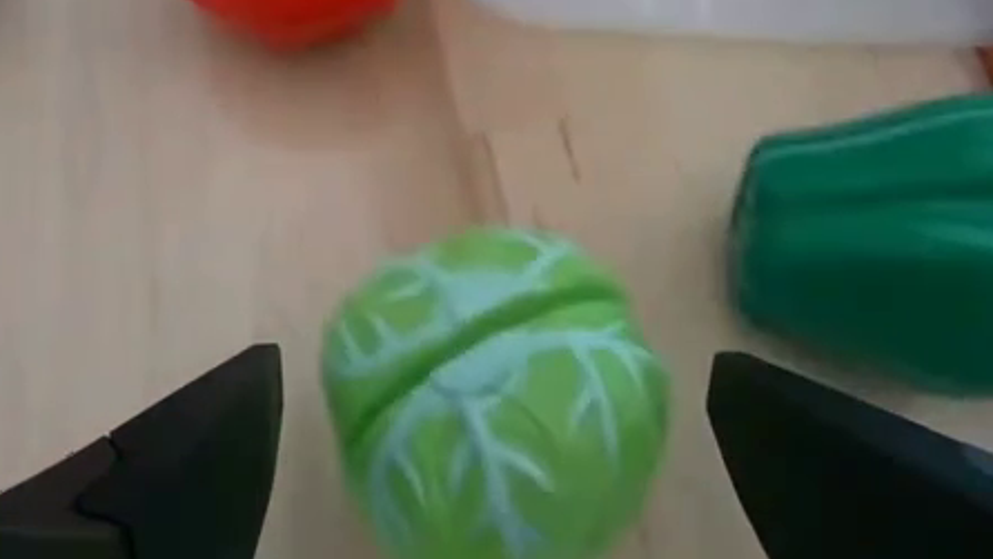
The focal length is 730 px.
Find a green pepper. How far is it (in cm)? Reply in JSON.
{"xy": [936, 255], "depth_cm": 10.5}
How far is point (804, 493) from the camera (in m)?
0.088
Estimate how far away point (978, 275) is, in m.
0.103
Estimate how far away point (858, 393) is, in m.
0.133
